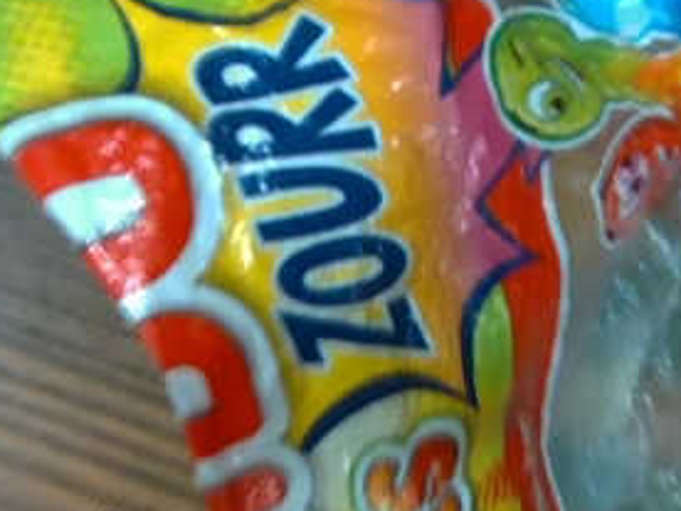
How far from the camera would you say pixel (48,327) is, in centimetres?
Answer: 13.9 cm
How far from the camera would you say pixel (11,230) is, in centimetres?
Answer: 13.6 cm
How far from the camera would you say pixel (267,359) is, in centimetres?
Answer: 8.1 cm
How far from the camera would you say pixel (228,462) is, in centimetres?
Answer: 8.1 cm
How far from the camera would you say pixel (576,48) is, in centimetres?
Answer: 9.9 cm
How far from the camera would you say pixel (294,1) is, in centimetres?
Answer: 8.5 cm
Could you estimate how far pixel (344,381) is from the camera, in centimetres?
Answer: 8.5 cm
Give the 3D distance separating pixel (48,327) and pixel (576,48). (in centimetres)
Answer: 9.7 cm
